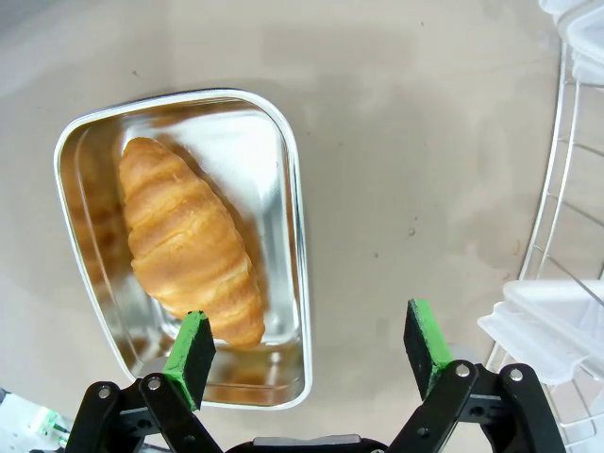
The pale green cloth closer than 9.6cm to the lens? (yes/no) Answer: I can't tell, because I don't see any pale green cloth.
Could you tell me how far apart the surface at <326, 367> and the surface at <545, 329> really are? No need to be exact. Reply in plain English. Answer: ~17cm
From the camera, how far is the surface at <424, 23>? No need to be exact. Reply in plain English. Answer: 15cm from the camera.
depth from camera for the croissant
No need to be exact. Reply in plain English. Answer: Roughly 17cm from the viewpoint.
